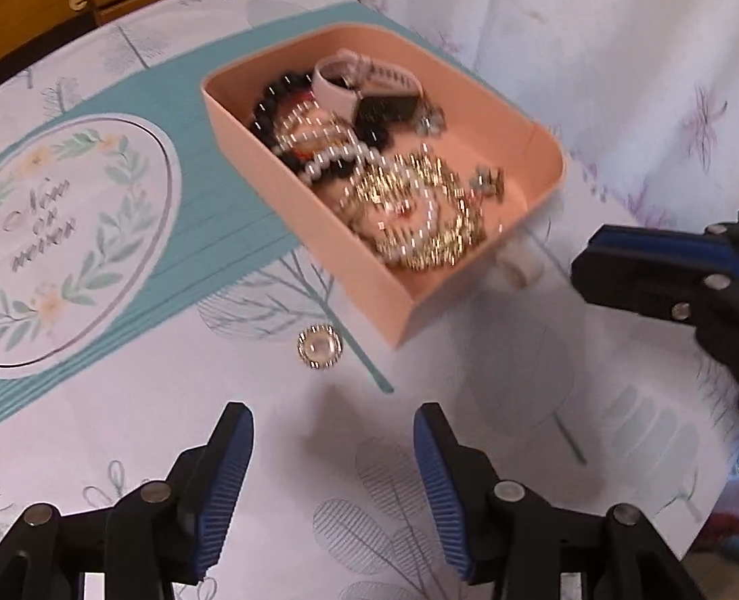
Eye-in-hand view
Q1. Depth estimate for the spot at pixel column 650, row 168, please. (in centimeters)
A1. 34.4

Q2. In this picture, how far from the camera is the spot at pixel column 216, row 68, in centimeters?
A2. 27.5

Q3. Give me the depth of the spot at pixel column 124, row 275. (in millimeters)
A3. 193

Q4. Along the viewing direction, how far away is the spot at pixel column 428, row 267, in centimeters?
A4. 20.4

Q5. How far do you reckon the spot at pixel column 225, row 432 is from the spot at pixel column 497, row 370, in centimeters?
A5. 13.3

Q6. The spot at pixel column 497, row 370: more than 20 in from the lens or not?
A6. no

